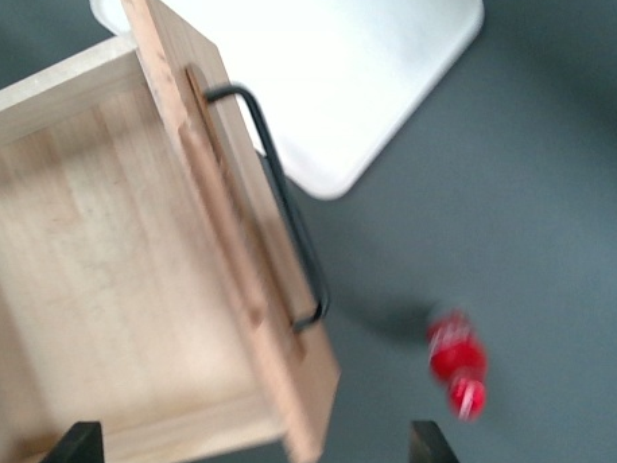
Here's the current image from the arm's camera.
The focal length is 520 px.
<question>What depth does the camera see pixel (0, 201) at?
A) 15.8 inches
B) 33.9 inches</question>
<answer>A</answer>
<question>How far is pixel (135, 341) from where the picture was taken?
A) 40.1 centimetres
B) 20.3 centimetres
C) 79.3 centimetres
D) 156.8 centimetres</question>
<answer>A</answer>
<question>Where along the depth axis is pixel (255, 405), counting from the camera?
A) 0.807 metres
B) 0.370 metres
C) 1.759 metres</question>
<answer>B</answer>
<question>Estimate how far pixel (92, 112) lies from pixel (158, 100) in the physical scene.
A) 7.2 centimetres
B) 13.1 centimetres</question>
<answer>B</answer>
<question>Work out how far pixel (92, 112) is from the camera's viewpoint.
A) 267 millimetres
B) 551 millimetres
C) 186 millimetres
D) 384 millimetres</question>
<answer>D</answer>
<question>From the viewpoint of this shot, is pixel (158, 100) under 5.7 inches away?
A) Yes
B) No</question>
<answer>B</answer>
